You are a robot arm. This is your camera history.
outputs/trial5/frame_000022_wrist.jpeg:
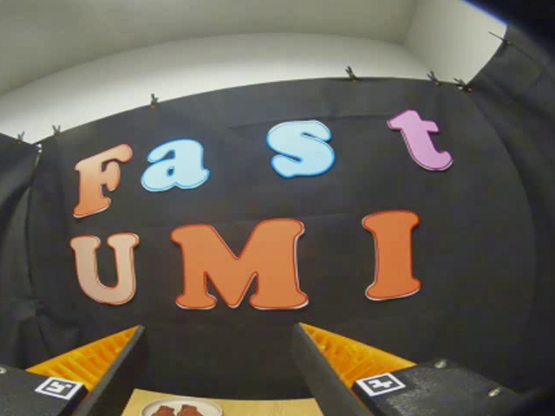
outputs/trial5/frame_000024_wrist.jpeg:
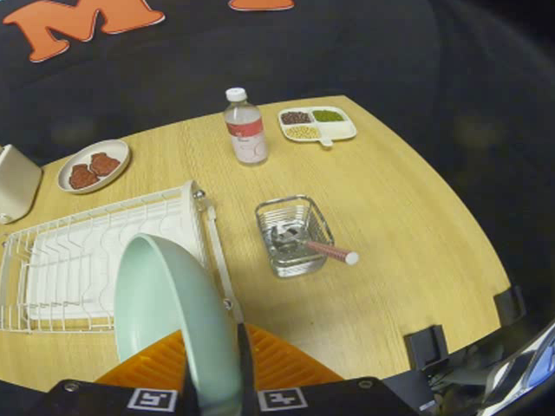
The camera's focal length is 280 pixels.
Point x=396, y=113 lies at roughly 795 mm from the camera.
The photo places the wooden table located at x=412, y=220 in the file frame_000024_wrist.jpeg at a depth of 437 mm.
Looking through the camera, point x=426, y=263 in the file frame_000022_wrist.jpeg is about 601 mm away.
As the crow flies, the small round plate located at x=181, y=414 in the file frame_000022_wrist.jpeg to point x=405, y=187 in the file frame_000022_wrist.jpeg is 754 mm.
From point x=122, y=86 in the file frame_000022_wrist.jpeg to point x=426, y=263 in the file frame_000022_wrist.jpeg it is 1577 mm.
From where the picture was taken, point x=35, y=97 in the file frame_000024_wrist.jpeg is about 442 mm away.
